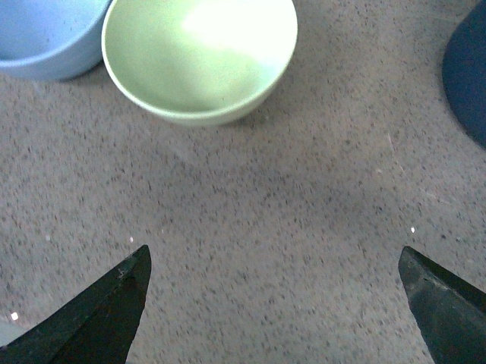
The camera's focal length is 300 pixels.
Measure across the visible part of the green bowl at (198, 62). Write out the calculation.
True size ≈ 12.2 cm
Edges: (105, 62), (288, 62)
Size in pixels = 288 - 105 = 183 px
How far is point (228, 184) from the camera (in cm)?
23.6
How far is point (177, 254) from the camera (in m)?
0.225
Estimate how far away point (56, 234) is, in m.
0.232
